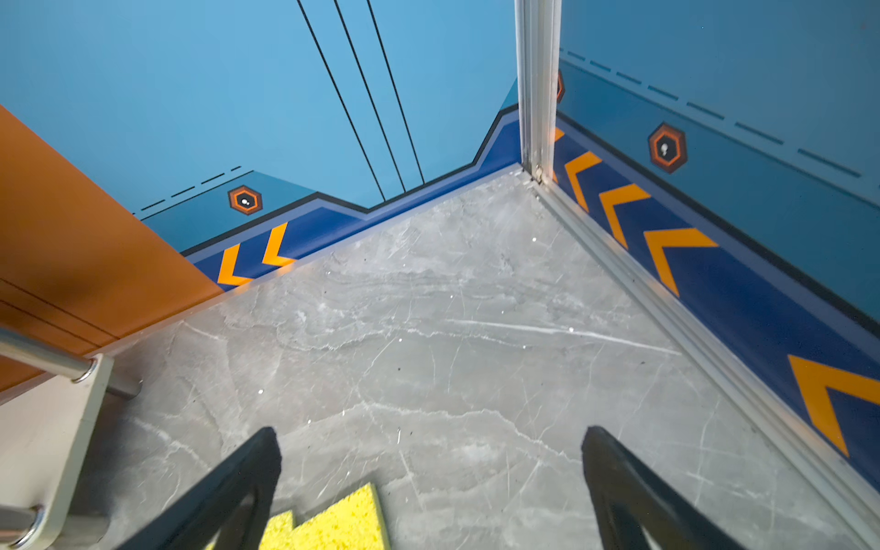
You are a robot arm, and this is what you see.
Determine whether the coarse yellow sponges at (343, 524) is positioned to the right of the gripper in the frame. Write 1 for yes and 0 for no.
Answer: 0
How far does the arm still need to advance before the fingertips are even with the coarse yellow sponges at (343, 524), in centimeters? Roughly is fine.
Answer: Roughly 8cm.
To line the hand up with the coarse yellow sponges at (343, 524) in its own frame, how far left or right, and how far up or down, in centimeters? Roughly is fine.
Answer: Left by 7cm / down by 21cm.
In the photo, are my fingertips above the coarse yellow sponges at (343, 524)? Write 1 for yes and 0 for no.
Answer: 1.
